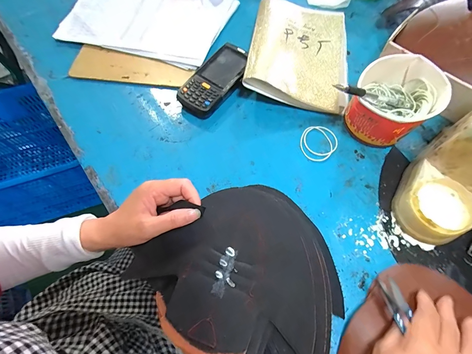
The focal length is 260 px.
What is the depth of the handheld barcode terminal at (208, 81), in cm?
43.8
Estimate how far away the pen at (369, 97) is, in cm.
34.5
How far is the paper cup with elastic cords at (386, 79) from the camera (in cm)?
38.1
